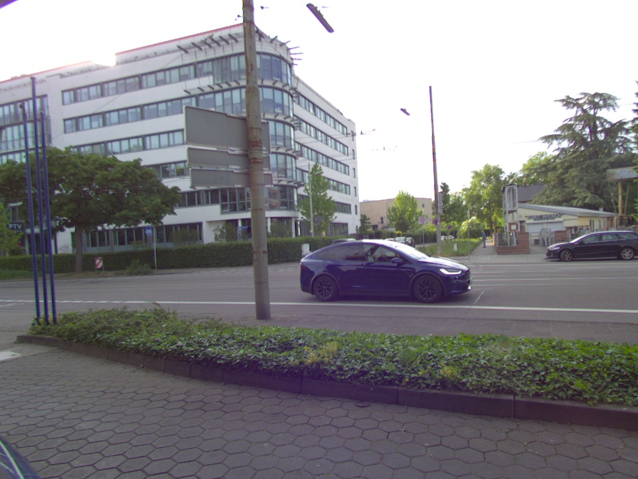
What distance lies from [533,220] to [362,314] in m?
37.5

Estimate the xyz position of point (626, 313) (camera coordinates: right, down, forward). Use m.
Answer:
(6.20, 1.45, 8.21)

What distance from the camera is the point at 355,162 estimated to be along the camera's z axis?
74189 mm

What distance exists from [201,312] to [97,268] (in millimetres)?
24773

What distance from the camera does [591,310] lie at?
28.6 ft

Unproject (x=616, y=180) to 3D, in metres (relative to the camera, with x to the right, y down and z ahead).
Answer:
(38.94, -7.44, 53.52)

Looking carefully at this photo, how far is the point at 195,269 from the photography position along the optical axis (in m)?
34.4

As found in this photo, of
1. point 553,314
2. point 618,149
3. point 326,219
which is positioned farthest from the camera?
point 618,149

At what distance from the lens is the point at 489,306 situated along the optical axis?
32.4ft

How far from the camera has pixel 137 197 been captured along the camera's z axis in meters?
32.4

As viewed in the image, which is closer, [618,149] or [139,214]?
[139,214]

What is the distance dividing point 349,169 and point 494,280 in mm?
57952

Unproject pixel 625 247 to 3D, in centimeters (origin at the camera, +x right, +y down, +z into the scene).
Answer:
(1602, 42, 2130)

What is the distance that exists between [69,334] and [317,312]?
531 cm

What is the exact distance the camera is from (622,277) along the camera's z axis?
12997mm

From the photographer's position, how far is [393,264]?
37.3ft

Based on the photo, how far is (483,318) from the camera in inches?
346

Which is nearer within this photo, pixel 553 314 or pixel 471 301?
pixel 553 314

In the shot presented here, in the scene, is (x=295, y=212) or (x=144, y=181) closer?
(x=144, y=181)

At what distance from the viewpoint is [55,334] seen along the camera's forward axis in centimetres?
790

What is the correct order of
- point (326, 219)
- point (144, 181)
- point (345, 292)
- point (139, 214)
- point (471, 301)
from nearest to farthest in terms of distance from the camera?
point (471, 301) → point (345, 292) → point (139, 214) → point (144, 181) → point (326, 219)

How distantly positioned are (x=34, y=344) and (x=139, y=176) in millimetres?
26104

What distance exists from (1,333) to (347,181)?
61.4m
